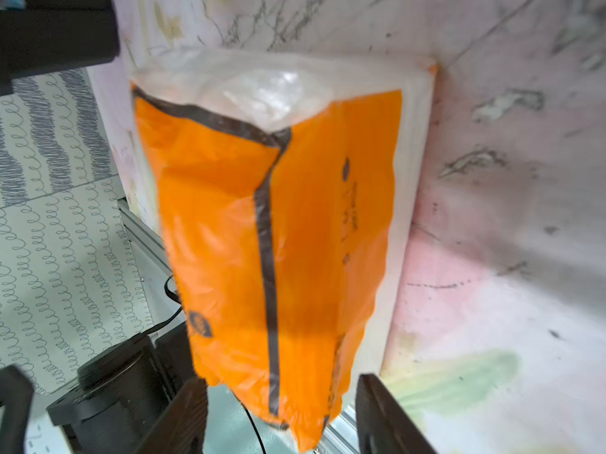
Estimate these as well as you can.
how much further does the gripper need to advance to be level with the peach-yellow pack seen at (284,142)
1.3 centimeters
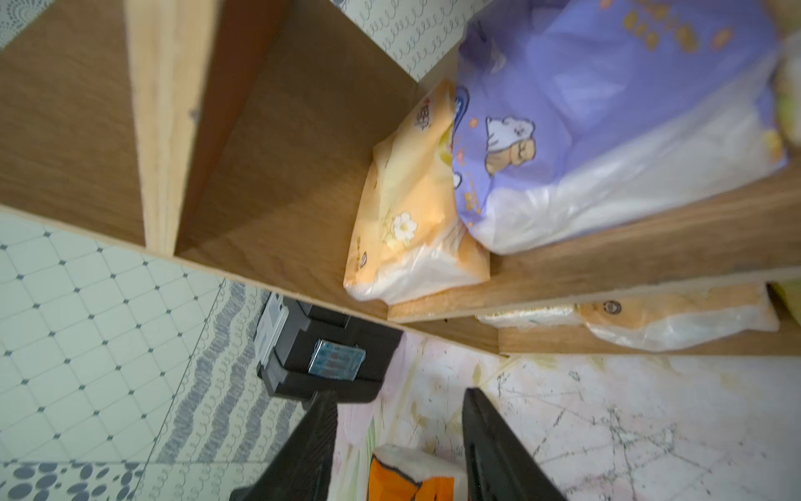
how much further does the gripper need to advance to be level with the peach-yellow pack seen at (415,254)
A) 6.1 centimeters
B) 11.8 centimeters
A
